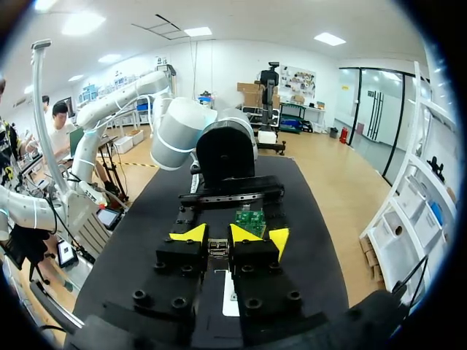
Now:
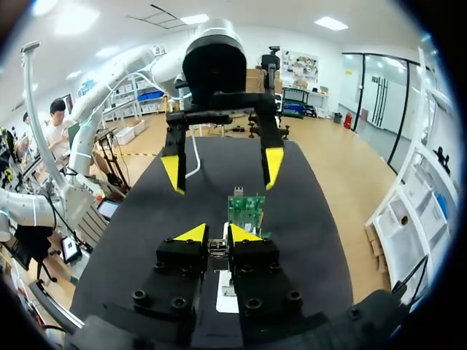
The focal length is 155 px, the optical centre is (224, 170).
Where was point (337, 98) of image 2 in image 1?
[333, 112]
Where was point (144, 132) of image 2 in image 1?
[143, 142]
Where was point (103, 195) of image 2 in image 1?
[105, 204]
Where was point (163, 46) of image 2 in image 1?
[165, 57]
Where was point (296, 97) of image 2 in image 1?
[293, 112]
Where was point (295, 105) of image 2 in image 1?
[292, 120]
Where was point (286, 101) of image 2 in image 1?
[283, 117]
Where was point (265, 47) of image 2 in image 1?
[264, 62]
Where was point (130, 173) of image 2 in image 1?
[128, 182]
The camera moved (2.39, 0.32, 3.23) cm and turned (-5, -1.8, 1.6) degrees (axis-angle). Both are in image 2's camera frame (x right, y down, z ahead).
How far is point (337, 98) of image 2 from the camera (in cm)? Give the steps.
Same point in image 1: (333, 112)
Lens distortion: too large to triangulate
Depth by eye: about 323.9 cm
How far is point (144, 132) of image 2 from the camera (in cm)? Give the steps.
Same point in image 1: (143, 142)
Lens distortion: too large to triangulate
Depth by eye: about 295.9 cm
